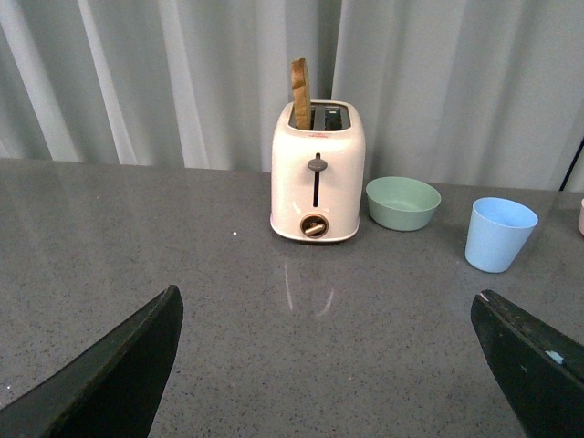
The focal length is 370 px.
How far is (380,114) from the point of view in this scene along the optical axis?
696mm

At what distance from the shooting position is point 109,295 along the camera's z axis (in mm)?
451

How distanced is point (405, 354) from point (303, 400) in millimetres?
119

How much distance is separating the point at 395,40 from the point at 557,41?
0.845ft

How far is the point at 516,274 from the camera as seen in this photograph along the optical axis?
49.8 cm

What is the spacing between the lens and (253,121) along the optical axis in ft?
2.398

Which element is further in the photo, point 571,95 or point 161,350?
point 571,95

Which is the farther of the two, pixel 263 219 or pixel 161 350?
pixel 263 219

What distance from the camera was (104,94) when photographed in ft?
2.274

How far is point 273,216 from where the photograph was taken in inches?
21.08

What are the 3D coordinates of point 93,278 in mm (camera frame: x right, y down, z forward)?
(-261, 72, 476)

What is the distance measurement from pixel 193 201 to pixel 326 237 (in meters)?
0.278

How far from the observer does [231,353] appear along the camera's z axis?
377 mm

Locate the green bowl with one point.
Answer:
(401, 202)

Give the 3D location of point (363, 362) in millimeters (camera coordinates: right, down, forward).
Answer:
(73, 141, 369)

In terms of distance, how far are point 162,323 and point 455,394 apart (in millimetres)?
342

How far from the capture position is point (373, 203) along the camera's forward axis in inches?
22.51

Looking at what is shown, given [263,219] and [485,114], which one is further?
[485,114]
